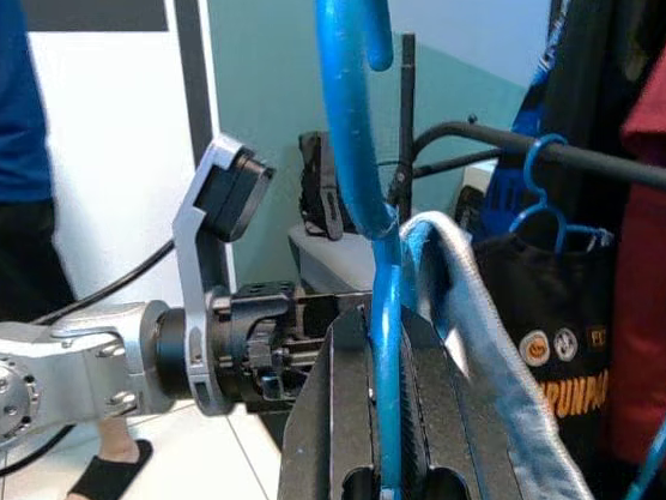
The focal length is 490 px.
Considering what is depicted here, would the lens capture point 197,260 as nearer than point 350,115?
No

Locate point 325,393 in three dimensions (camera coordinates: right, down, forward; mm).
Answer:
(-1, 23, 77)

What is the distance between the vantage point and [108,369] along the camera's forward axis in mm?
231

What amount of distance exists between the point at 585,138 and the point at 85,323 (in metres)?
0.423

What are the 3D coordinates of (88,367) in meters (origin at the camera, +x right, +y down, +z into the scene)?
(-0.116, 0.056, 0.227)

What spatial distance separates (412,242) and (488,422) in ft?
0.182

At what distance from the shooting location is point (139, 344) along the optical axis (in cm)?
23.0

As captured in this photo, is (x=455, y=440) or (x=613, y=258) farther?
(x=613, y=258)

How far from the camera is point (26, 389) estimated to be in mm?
226

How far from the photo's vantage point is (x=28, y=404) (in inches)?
8.96

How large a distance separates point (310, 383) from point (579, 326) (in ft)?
1.460

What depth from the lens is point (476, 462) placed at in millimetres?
66

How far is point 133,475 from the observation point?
1.069 metres

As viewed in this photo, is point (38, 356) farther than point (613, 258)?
No

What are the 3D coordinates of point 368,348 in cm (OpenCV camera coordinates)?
(0.6, 1.7, 8.4)

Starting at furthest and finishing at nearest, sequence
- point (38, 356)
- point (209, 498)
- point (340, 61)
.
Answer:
point (209, 498) > point (38, 356) > point (340, 61)

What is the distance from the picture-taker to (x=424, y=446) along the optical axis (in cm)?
6.8

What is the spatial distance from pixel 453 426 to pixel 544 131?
18.02 inches

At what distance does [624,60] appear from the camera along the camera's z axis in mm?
422

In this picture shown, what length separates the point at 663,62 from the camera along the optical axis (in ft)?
1.114

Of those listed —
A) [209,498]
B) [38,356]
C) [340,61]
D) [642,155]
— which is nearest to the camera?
[340,61]

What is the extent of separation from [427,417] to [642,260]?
44.0 centimetres

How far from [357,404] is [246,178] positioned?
0.170 metres
